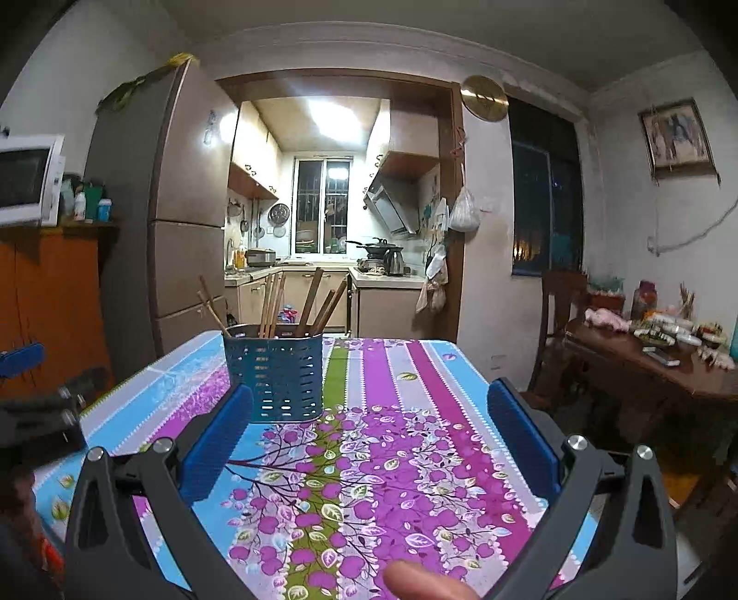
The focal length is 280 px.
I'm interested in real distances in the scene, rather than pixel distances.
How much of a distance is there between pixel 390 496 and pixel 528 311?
5.768 feet

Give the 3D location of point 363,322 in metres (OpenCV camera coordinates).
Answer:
(-0.048, 0.110, 1.861)

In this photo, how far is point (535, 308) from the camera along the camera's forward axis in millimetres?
1689

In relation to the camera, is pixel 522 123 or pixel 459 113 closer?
pixel 459 113

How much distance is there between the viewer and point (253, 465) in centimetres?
29.6

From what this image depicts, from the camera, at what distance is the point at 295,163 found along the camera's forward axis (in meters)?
3.362

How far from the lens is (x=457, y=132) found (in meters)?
1.409

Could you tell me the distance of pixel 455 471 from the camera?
305 millimetres

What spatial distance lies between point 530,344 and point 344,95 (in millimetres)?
2123

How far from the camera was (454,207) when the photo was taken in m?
1.485

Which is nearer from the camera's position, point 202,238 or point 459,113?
point 202,238

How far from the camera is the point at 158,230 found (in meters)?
0.758

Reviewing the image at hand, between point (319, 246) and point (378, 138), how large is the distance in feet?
5.982

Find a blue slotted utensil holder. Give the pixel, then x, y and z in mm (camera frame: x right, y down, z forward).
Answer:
(277, 379), at (-134, 106, 382)

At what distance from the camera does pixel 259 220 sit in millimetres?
3347

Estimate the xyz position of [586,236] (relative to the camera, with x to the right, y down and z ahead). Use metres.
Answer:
(1.734, -0.555, 1.742)

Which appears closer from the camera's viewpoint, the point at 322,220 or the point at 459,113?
the point at 459,113

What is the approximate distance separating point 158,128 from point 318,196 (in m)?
2.982
